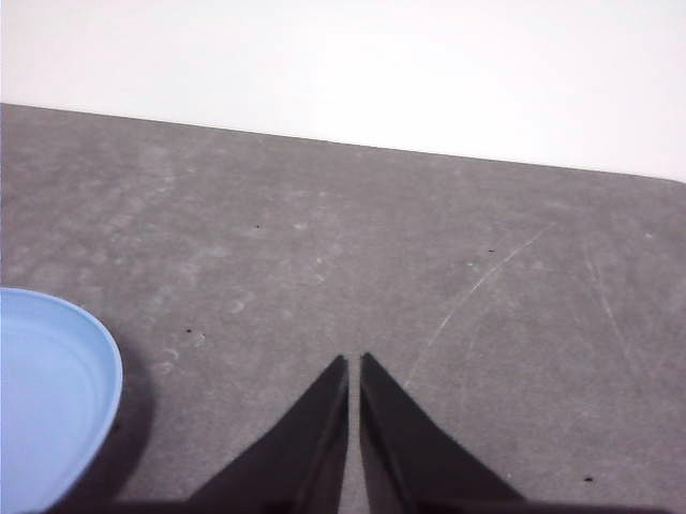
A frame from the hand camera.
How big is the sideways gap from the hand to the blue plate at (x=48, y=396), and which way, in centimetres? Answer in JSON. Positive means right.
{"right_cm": -16.5}
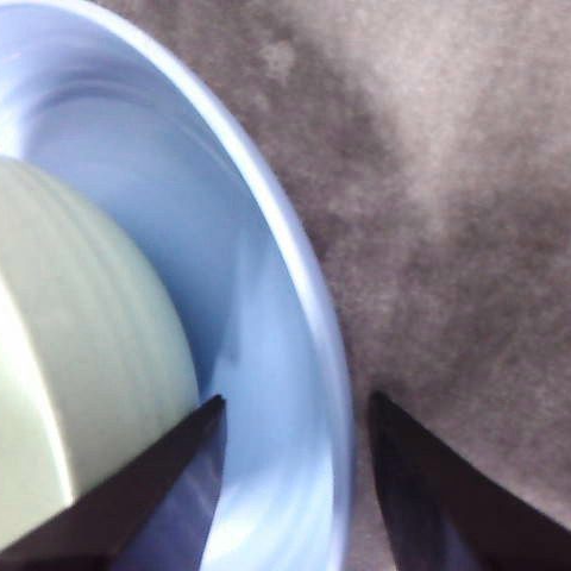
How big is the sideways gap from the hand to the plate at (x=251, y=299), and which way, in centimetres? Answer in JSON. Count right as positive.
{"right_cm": -1.2}
